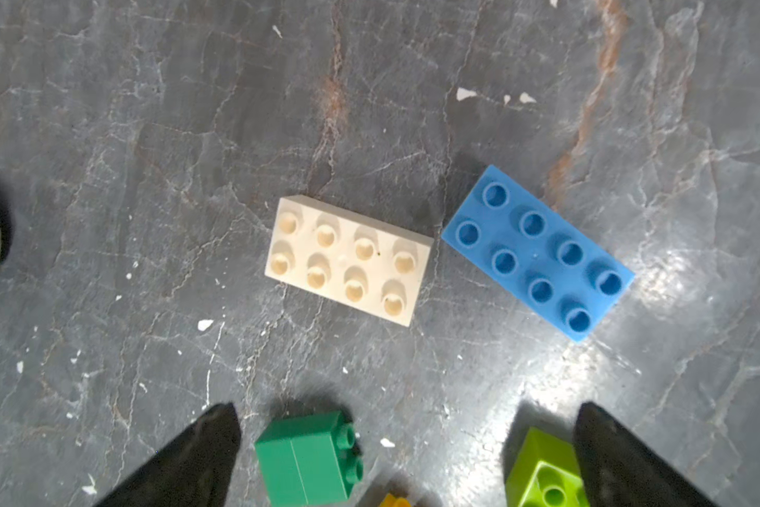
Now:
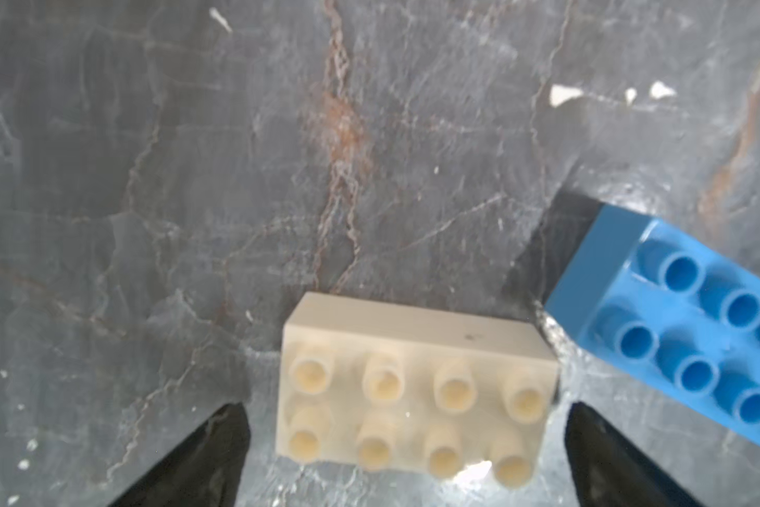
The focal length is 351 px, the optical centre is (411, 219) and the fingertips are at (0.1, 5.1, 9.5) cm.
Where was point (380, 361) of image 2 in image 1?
[326, 224]
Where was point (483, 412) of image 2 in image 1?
[380, 267]
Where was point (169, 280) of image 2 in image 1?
[226, 175]
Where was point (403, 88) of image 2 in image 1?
[370, 80]
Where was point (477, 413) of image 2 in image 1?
[377, 267]
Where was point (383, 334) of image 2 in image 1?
[331, 212]
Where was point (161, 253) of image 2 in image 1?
[225, 158]
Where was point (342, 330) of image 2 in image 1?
[310, 206]
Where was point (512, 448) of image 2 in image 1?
[396, 294]
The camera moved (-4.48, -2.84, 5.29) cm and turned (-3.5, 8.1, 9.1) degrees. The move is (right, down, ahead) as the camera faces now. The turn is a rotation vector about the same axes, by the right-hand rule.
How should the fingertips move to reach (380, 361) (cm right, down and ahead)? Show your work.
Match in image 1: (326, 224)
Lens distortion: small
Without the rotation = (326, 224) rotated by (3.5, -8.1, -9.1) degrees = (272, 220)
Parallax in y = 220 - 361 = -141 px
Pixels from centre = 220 - 219 = 1 px
Depth = (focal length * move down - pixels from centre * move ahead) / parallax = (351 * (-2.84) - 1 * 5.29) / (-141) = (-996.84 - 5.29) / (-141) = -1002.13 / (-141) = 7.1 cm
Right of the camera ≈ -0.6 cm
Down from the camera ≈ 2.7 cm
Offset = (right, down, depth) - fingertips = (-0.6, 2.7, 7.1) - (0.1, 5.1, 9.5) = (-0.7, -2.4, -2.4) cm
Is that point where the fingertips would close? no
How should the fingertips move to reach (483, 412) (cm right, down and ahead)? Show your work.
Match in image 1: (380, 267)
Lens distortion: small
Without the rotation = (380, 267) rotated by (3.5, -8.1, -9.1) degrees = (336, 254)
Parallax in y = 254 - 412 = -158 px
Pixels from centre = 254 - 219 = 35 px
Depth = (focal length * move down - pixels from centre * move ahead) / parallax = (351 * (-2.84) - 35 * 5.29) / (-158) = (-996.84 - 185.15) / (-158) = -1181.99 / (-158) = 7.5 cm
Right of the camera ≈ 1.5 cm
Down from the camera ≈ 3.8 cm
Offset = (right, down, depth) - fingertips = (1.5, 3.8, 7.5) - (0.1, 5.1, 9.5) = (1.4, -1.3, -2.0) cm
Is that point where the fingertips would close? no
